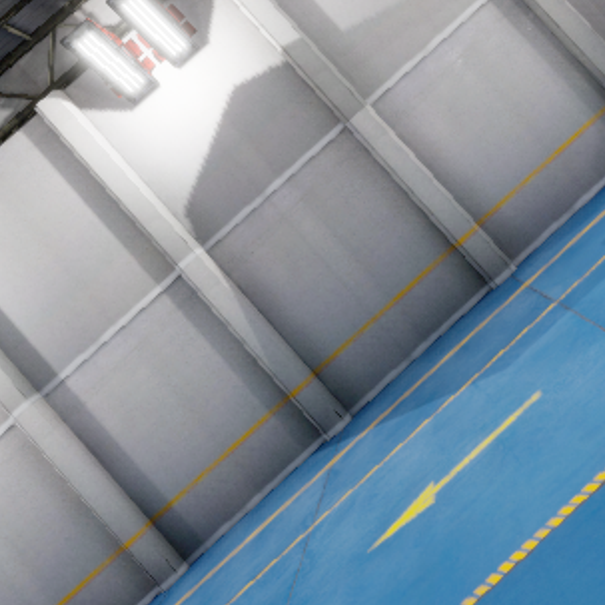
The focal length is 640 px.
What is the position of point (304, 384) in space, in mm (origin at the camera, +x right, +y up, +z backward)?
(127, -1360, -11947)

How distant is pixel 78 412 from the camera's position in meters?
12.9

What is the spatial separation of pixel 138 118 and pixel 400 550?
9237mm

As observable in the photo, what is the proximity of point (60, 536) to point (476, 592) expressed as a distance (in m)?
10.7

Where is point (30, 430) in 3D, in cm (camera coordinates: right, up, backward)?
(-462, -207, -1287)

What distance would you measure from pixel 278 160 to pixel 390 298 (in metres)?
3.25

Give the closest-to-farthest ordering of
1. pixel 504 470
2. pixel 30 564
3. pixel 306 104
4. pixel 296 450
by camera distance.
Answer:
pixel 504 470, pixel 306 104, pixel 296 450, pixel 30 564

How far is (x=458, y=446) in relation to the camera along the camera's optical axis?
253 inches

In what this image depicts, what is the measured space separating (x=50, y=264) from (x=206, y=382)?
11.7 feet

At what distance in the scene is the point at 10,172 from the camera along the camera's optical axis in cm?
1259

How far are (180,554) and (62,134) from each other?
25.6 ft

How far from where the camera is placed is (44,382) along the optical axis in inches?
511

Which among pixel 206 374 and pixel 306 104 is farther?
pixel 206 374

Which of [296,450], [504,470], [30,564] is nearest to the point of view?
[504,470]

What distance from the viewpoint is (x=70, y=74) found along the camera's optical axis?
1215 cm

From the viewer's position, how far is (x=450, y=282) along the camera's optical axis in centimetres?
1149

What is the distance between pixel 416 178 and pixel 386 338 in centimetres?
296

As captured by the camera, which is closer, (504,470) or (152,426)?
(504,470)

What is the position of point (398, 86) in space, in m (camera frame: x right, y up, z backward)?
(1.76, 3.97, -11.16)

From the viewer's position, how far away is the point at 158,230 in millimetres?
12021

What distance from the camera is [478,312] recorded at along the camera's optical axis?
35.1ft

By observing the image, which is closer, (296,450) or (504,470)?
(504,470)

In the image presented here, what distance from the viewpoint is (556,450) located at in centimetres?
467
